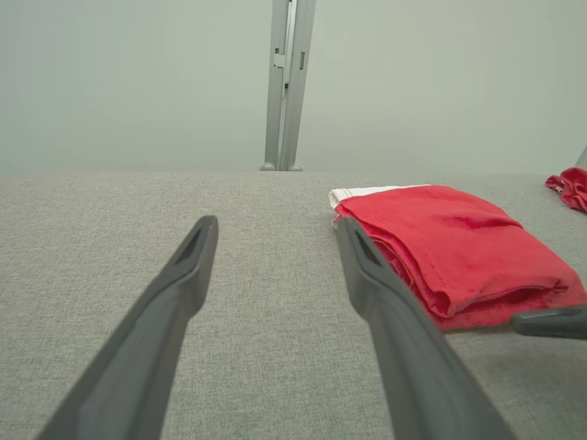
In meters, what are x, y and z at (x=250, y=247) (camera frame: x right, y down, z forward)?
(-0.040, 0.026, 0.274)

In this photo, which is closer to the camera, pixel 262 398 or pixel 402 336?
pixel 402 336

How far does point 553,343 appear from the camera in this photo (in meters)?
0.232

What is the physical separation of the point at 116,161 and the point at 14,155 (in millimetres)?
228

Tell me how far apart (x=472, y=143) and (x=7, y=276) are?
0.987m

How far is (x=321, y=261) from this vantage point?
269mm

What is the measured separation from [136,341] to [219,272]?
0.622 ft

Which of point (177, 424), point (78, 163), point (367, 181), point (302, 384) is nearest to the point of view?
point (177, 424)

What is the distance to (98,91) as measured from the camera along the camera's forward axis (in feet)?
1.912

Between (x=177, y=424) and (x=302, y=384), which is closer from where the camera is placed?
(x=177, y=424)

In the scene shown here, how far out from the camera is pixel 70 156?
2.113 ft

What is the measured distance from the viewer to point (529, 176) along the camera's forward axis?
546mm

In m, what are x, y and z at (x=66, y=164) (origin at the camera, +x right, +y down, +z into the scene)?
(-0.540, -0.132, 0.653)

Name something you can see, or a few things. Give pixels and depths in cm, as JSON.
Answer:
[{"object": "metal post", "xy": [287, 85], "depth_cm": 65.7}]

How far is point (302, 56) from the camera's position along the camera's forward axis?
624mm

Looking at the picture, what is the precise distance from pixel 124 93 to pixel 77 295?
0.545 m

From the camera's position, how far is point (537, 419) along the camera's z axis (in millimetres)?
188

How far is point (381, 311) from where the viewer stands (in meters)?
0.079
